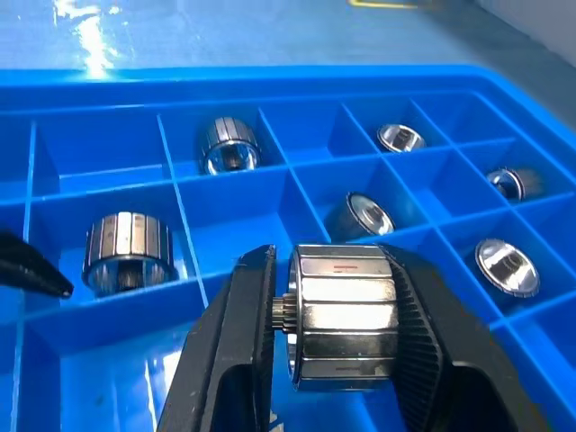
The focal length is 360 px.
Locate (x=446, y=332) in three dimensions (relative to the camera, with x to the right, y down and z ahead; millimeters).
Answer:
(29, 21, 63)

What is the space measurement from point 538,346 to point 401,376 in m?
0.13

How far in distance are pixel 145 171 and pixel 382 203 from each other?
4.84 inches

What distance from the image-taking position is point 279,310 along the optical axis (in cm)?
8.3

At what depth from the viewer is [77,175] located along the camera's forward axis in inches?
6.59

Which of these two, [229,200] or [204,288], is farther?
[229,200]

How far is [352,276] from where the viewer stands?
0.08 m

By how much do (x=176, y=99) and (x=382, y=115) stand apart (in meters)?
0.12

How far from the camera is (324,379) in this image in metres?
0.08

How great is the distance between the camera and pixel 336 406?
129 mm

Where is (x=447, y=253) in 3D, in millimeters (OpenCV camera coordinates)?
(70, 16, 151)

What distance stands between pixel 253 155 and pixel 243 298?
4.43 inches

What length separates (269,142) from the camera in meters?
0.18

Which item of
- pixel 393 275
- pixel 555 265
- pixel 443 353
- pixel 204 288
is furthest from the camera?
pixel 555 265

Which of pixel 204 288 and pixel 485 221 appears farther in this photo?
pixel 485 221

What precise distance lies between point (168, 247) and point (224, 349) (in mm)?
84

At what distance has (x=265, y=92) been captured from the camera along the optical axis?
6.95 inches

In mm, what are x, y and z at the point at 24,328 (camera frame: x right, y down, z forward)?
(-77, 33, 103)

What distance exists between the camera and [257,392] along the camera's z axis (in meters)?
0.06

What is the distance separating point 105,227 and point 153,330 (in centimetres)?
4.4

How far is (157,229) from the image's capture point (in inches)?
5.35

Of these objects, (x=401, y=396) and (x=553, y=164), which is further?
(x=553, y=164)

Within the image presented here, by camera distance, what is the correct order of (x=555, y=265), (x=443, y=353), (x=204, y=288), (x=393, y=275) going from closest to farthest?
(x=443, y=353) → (x=393, y=275) → (x=204, y=288) → (x=555, y=265)
